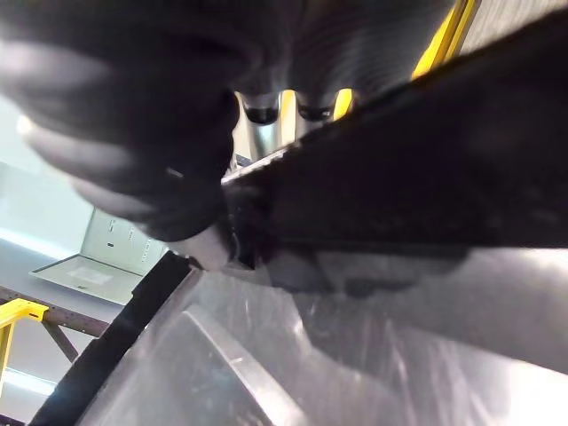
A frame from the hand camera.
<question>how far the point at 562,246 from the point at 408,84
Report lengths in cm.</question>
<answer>5.8 cm</answer>
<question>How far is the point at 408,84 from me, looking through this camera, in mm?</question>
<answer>66 mm</answer>
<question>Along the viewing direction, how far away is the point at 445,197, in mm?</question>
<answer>78 mm</answer>
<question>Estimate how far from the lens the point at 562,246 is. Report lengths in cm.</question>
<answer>7.2 cm</answer>
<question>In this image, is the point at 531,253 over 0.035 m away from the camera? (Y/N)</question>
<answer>Y</answer>
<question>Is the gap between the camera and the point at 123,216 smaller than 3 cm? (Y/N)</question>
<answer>N</answer>
